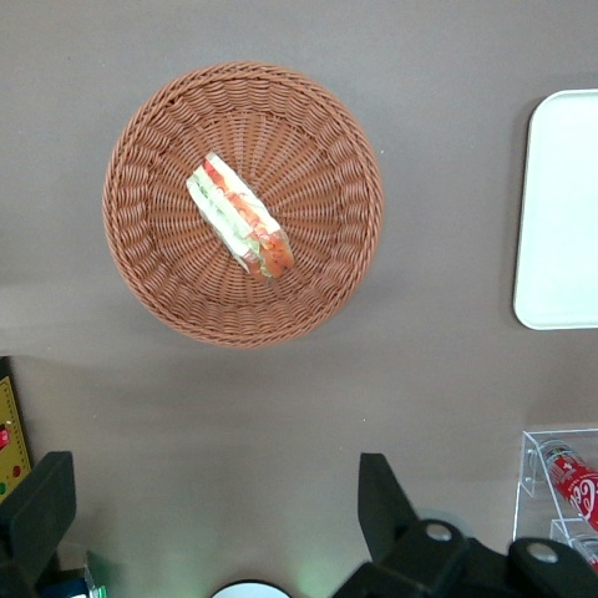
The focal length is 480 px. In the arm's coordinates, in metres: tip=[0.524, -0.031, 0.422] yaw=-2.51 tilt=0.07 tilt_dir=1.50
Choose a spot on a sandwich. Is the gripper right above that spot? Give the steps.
Sandwich: pixel (239, 218)
Spot straight below the gripper: (258, 274)
Gap right in the picture ~ -0.014 m
Gap up in the picture ~ 0.069 m
Picture right, in the arm's axes = (cos(yaw), sin(yaw)) = (cos(-2.51), sin(-2.51)) = (-0.807, -0.590)
Picture up, in the arm's axes = (-sin(yaw), cos(yaw)) = (0.590, -0.807)
Move = gap right * picture right + gap up * picture up = -0.014 * (-0.807, -0.590) + 0.069 * (0.590, -0.807) = (0.052, -0.047) m
New position = tip + move = (0.524, -0.031) + (0.052, -0.047) = (0.576, -0.078) m
Distance to move = sqrt(0.052**2 + (-0.047)**2) = 0.070 m
Lined up (within 0.02 m)? 0.070 >= 0.02, so no
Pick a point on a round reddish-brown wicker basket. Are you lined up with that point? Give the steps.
Round reddish-brown wicker basket: pixel (153, 267)
Spot straight below the gripper: (258, 274)
Gap right in the picture ~ -0.119 m
Gap up in the picture ~ 0.012 m
Picture right, in the arm's axes = (cos(yaw), sin(yaw)) = (cos(-2.51), sin(-2.51)) = (-0.807, -0.590)
Picture up, in the arm's axes = (-sin(yaw), cos(yaw)) = (0.590, -0.807)
Move = gap right * picture right + gap up * picture up = -0.119 * (-0.807, -0.590) + 0.012 * (0.590, -0.807) = (0.103, 0.061) m
New position = tip + move = (0.524, -0.031) + (0.103, 0.061) = (0.627, 0.030) m
Distance to move = sqrt(0.103**2 + 0.061**2) = 0.120 m
Lined up (within 0.02 m)? 0.120 >= 0.02, so no
